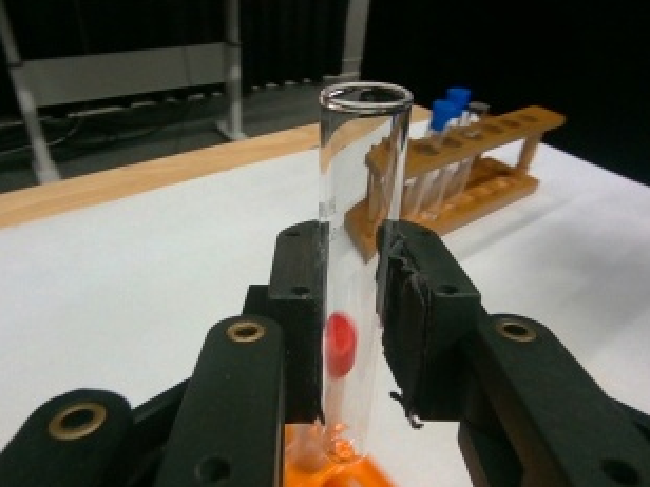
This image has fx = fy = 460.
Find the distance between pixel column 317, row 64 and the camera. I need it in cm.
260.9 centimeters.
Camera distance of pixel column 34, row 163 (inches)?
61.6 inches.
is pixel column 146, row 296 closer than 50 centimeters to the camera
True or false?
True.
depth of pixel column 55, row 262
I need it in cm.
33.7 centimeters.
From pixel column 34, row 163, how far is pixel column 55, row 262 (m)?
1.506 meters.
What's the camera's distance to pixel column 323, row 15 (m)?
2.464 meters.
